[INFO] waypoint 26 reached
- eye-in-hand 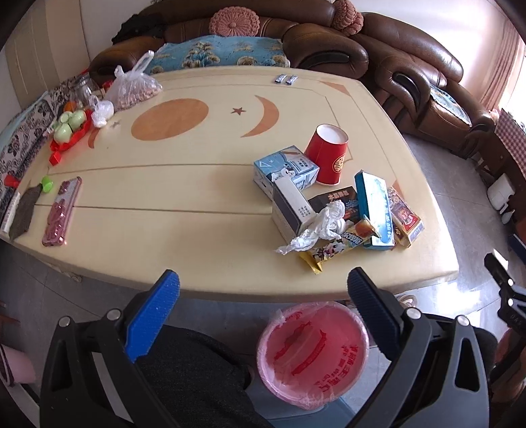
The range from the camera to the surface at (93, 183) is 32.8 centimeters.
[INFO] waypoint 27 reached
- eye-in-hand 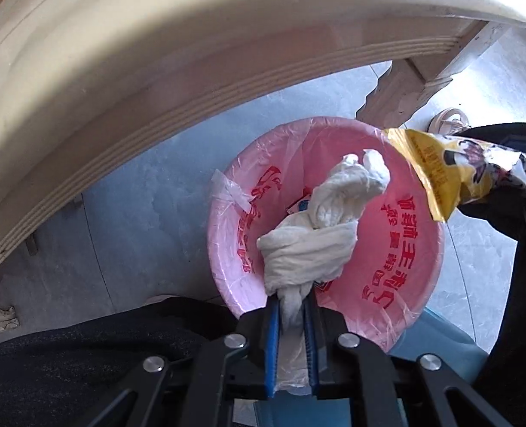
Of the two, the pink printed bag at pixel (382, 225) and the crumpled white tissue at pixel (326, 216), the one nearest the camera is the crumpled white tissue.
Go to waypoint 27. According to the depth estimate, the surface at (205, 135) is 55.3 centimeters from the camera.
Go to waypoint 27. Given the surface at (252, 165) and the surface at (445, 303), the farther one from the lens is the surface at (445, 303).
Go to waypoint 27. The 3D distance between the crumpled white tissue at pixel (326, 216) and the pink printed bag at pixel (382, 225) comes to 30.6 centimeters.
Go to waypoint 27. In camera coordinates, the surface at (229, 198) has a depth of 26.0 centimeters.
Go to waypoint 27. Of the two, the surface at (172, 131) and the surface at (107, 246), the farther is the surface at (107, 246).
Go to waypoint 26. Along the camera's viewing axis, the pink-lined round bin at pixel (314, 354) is 54.7 centimeters out.
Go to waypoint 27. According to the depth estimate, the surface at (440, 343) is 25.6 centimeters from the camera.
